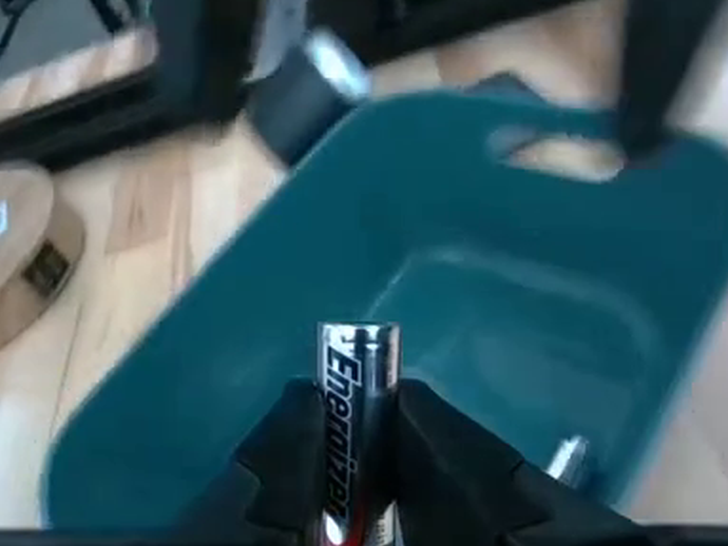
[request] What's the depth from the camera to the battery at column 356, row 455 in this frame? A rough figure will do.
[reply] 4 inches
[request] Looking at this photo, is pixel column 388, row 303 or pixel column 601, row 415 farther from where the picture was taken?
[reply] pixel column 388, row 303
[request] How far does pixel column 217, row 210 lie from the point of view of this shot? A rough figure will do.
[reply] 14 inches
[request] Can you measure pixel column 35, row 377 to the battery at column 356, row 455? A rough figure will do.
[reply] 11 inches
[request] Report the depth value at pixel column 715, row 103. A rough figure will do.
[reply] 12 inches
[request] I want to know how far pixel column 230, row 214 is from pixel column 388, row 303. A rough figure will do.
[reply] 5 inches
